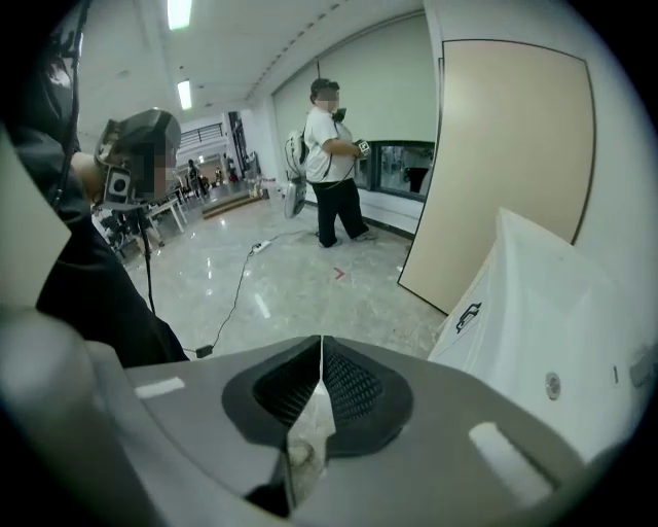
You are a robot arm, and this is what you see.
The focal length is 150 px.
* **real distance pixel [384, 304] to pixel [411, 247]:** 0.5 m
* **nearer the camera, pixel [303, 264] or pixel [384, 304]:** pixel [384, 304]
* **measured depth of pixel [411, 247]:** 1.1 m
* **distant one of pixel [461, 335], pixel [402, 258]:** pixel [402, 258]
* **pixel [356, 129] vs pixel [279, 285] farther:** pixel [356, 129]
* **3D dist pixel [356, 129] to pixel [303, 264]:** 2.1 m
